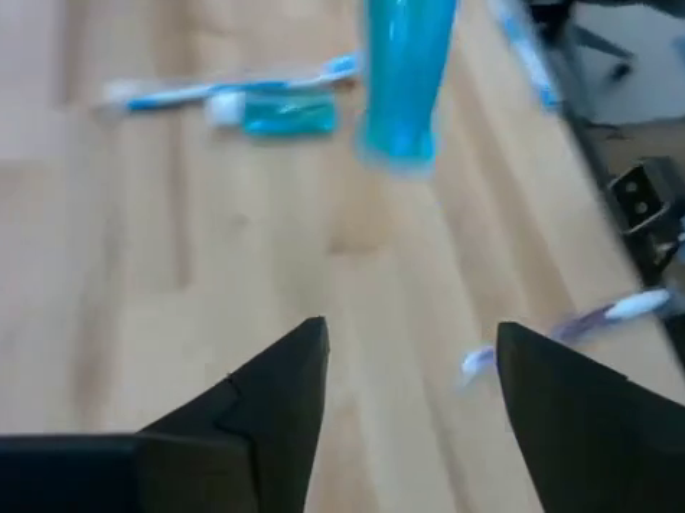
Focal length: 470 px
Operator: Given that the teal tube won't move, must the small teal bottle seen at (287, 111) go left or right to reach it?
Robot: right
Operator: Toward the teal tube: does the small teal bottle go closer to the camera or farther from the camera?
Robot: closer
Operator: Gripper should back off from the small teal bottle. Down or up in the image?
Robot: down
